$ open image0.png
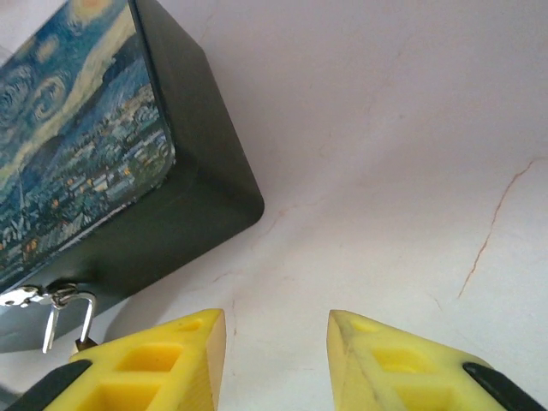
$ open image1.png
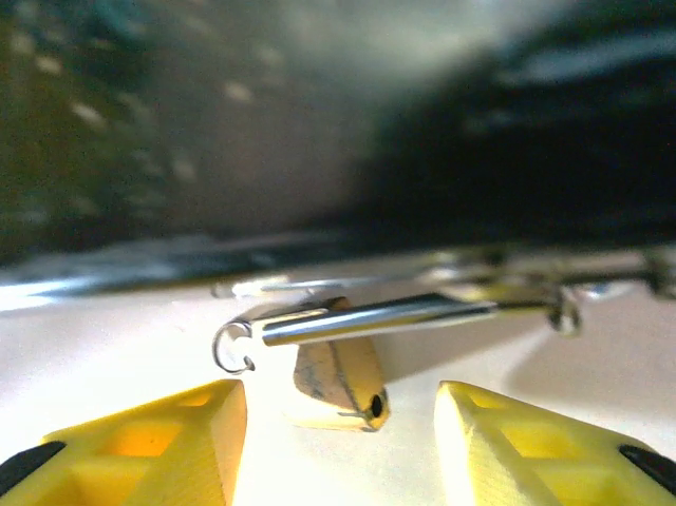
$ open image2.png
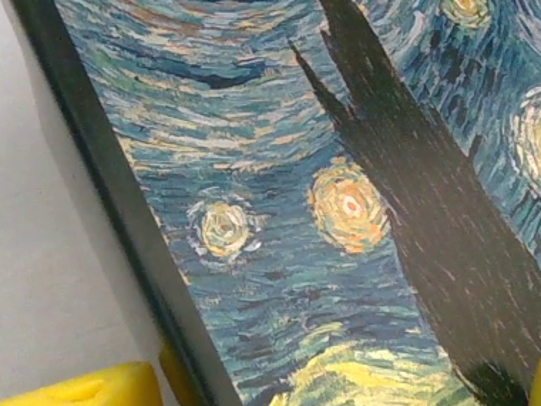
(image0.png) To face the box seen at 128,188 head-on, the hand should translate 7 centimetres left and 1 centimetre up.
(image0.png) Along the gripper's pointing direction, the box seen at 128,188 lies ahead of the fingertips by 7 centimetres.
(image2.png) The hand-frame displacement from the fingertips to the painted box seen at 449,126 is 2 centimetres right, 4 centimetres up and 3 centimetres forward.
